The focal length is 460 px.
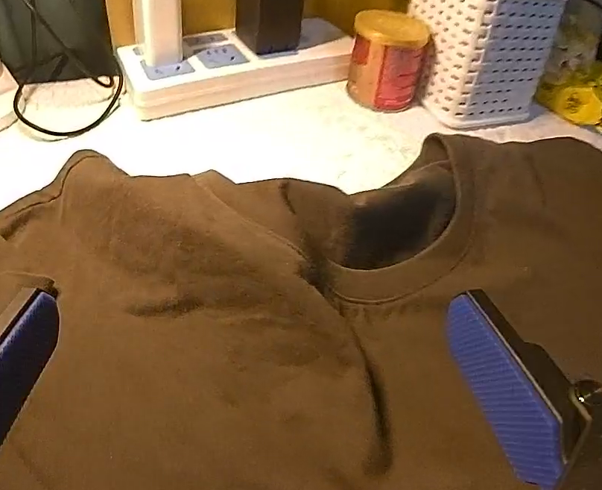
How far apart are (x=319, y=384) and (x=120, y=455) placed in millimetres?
82

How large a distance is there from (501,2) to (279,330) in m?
0.241

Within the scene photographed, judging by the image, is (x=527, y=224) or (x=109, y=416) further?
(x=527, y=224)

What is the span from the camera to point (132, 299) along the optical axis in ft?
0.649

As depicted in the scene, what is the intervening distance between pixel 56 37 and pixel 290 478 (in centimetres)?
33.4

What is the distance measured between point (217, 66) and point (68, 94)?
0.116 meters

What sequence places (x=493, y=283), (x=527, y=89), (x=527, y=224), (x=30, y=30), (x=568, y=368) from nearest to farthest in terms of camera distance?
(x=568, y=368) → (x=493, y=283) → (x=527, y=224) → (x=30, y=30) → (x=527, y=89)

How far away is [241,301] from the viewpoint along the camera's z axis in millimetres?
191

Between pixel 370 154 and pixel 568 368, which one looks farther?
pixel 370 154

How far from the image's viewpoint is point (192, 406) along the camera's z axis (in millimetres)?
173

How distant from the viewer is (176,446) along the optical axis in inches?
6.31

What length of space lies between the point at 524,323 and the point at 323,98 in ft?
0.706

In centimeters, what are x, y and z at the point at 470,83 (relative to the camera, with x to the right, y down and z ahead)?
(12.3, -10.9, 29.6)

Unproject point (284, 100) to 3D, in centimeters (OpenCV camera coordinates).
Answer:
(-1.2, -10.5, 32.3)

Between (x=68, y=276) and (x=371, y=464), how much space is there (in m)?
0.159

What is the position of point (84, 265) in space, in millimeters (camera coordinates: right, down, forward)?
(-104, 13, 206)

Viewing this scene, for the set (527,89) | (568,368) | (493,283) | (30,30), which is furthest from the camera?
(527,89)

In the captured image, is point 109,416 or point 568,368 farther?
point 568,368

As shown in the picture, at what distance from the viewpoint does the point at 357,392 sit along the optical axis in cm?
17.6

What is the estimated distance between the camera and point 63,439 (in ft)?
0.498

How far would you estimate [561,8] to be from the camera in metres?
0.267

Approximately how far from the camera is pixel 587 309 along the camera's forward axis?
219mm

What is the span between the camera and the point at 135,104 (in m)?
0.279
